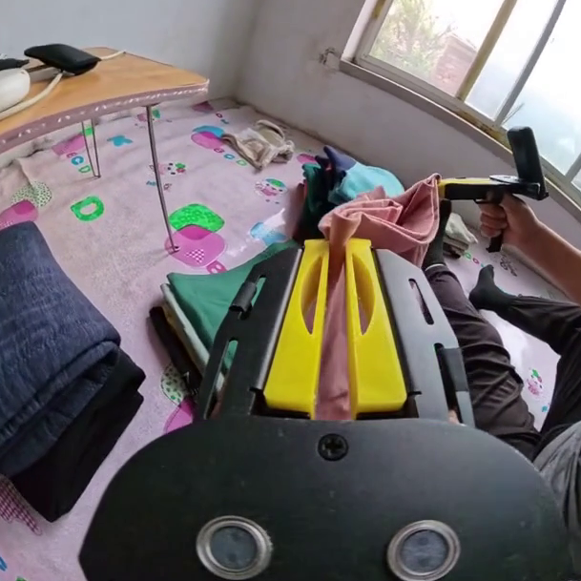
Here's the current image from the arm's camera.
1. Where along the depth axis is the spot at (x=259, y=138), counting from the camera? Answer in a sentence.
The z-distance from the camera to the spot at (x=259, y=138) is 121.3 centimeters.
2. How far is the spot at (x=174, y=108) from me, looking through this camera? Answer in a sentence.
Relative to the camera, the spot at (x=174, y=108) sits at a depth of 128.4 centimeters.
3. please estimate depth for the spot at (x=335, y=51)
Answer in a sentence.
From where the picture was taken, the spot at (x=335, y=51) is about 110.6 centimeters away.
4. More than 80 centimeters between the camera and the spot at (x=105, y=326)? (yes/no)
no
5. Give me the direct distance from the spot at (x=460, y=225) to the spot at (x=174, y=108). Answer in a sentence.
The distance separating the spot at (x=460, y=225) and the spot at (x=174, y=108) is roughly 170.7 centimeters.
6. distance camera the spot at (x=233, y=196)
Answer in a sentence.
The image puts the spot at (x=233, y=196) at a depth of 94.3 centimeters.
7. depth from camera for the spot at (x=310, y=132)
Answer in a sentence.
In camera coordinates, the spot at (x=310, y=132) has a depth of 150.1 centimeters.
8. how far the spot at (x=310, y=132) from the spot at (x=233, y=196)
Answer in a sentence.
The real-world distance between the spot at (x=310, y=132) and the spot at (x=233, y=196) is approximately 91.7 centimeters.
